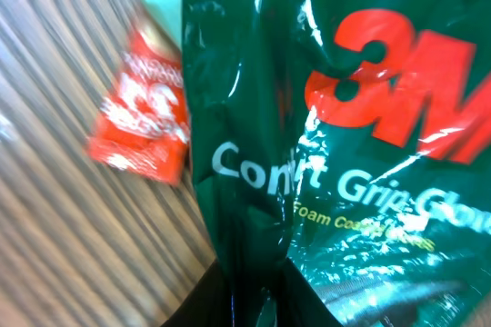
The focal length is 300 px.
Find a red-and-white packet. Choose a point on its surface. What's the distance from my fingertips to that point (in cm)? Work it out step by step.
Where the fingertips would meet: pixel (253, 270), depth ≈ 9.5 cm
Red-and-white packet: pixel (138, 142), depth ≈ 10.6 cm
Forward = object depth - fingertip depth = 10.6 - 9.5 = 1.1 cm
Right of the fingertips ≈ -4.1 cm
Down from the fingertips ≈ -4.2 cm
Distance = sqrt(forward^2 + right^2 + down^2) = sqrt(1.1^2 + (-4.1)^2 + (-4.2)^2) = 6.0 cm
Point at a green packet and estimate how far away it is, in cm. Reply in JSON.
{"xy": [366, 100], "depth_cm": 12.2}
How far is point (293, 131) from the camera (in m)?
0.118
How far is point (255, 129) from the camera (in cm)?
9.8
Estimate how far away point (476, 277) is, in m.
0.145
